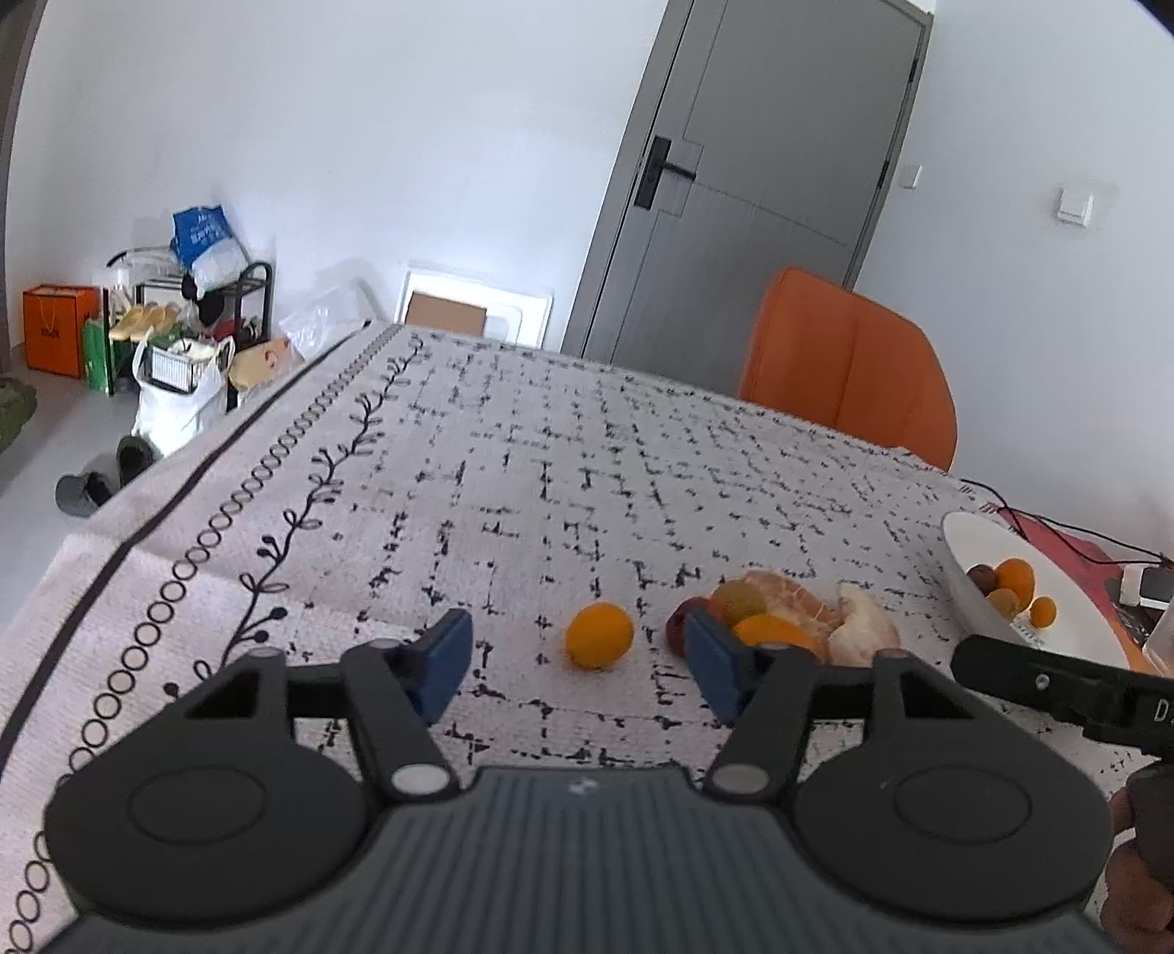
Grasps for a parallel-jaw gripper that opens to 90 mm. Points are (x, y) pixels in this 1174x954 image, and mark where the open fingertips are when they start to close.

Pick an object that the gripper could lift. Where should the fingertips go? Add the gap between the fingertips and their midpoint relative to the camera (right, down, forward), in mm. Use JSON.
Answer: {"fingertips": [[587, 600], [603, 695]], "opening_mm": 48, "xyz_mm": [4, 56, 196]}

